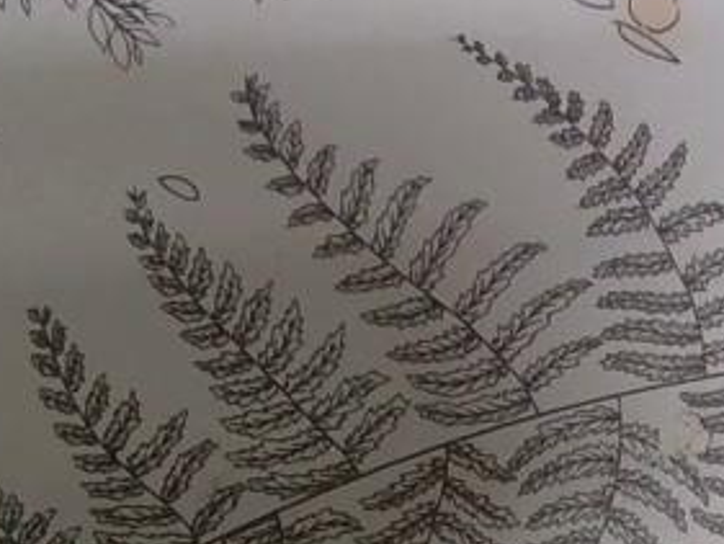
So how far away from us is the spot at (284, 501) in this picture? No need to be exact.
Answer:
Roughly 13 centimeters.
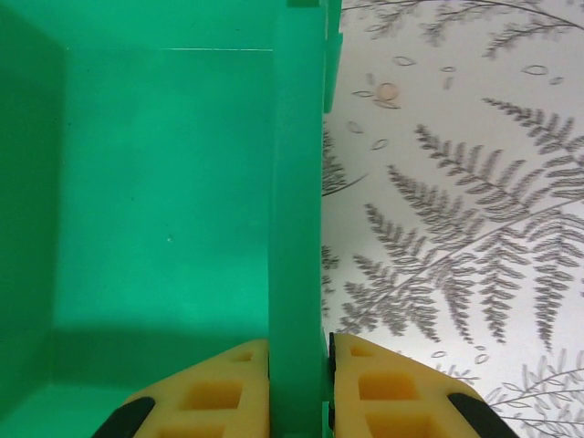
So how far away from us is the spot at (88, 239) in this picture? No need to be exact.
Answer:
Roughly 15 centimeters.
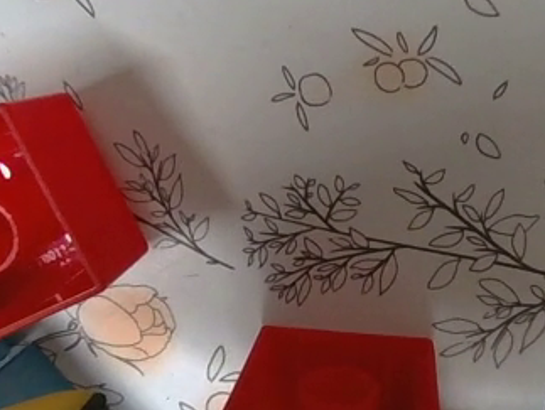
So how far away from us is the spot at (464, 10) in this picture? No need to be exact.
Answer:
Roughly 10 centimeters.
